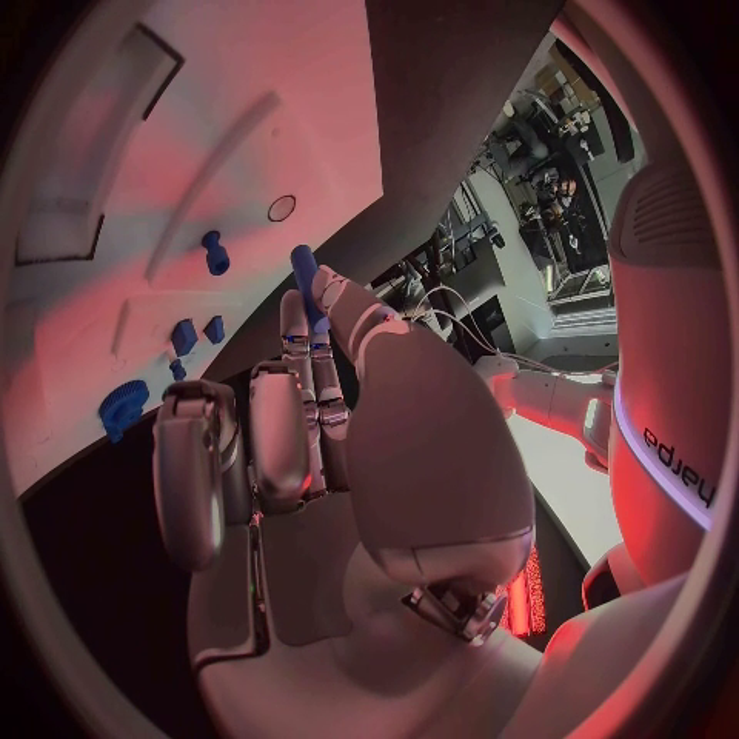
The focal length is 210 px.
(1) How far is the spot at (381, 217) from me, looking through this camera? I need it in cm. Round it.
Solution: ~26 cm
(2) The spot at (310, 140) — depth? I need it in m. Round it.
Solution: ~0.09 m
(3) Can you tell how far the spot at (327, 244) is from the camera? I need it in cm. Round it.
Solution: ~23 cm
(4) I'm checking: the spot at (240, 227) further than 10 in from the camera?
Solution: no
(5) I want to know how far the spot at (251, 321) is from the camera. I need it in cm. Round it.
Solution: ~26 cm
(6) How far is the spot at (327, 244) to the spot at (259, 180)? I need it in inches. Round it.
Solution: ~6 in
